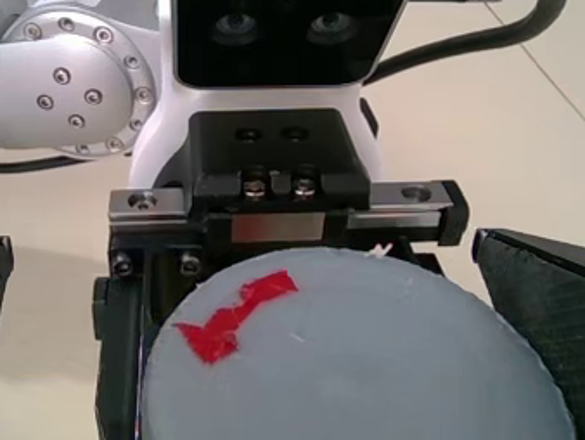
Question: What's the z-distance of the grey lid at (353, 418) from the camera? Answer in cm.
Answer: 7.8 cm.

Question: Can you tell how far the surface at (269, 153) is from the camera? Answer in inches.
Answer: 5.4 in.

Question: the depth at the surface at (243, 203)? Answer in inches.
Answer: 5.1 in.

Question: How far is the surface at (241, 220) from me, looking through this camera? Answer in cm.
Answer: 13.1 cm.

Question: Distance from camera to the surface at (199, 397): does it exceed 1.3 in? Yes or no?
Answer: Yes.

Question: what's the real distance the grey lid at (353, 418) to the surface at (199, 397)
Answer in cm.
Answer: 1.7 cm.

